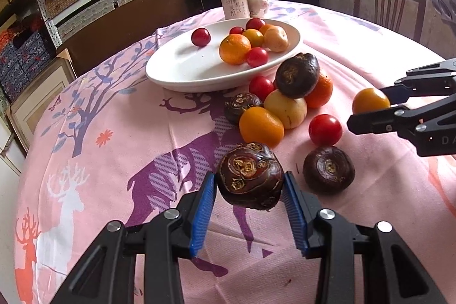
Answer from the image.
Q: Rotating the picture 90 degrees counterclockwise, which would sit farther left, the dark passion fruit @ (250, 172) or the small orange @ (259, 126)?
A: The small orange
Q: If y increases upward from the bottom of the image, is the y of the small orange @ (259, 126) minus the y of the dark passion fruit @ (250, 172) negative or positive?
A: Positive
